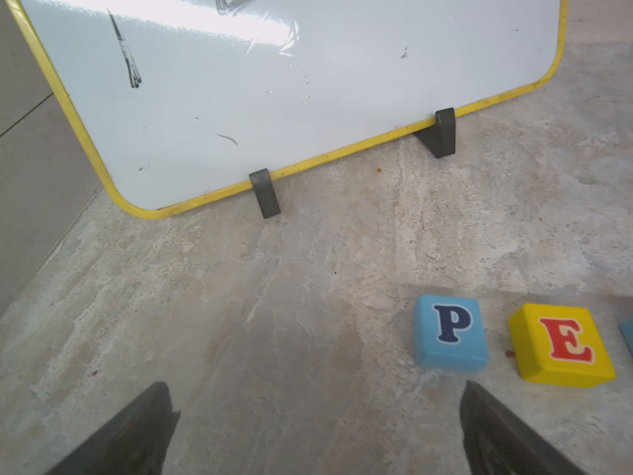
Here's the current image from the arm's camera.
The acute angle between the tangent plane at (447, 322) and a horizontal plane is 0 deg.
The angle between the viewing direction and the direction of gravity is 34 deg.
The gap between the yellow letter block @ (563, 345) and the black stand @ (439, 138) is 11.5 cm.
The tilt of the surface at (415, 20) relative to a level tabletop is 62 deg.
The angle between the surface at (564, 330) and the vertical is 87 deg.
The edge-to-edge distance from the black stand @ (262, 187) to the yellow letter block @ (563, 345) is 14.4 cm.
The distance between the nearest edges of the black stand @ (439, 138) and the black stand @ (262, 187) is 12.0 cm.
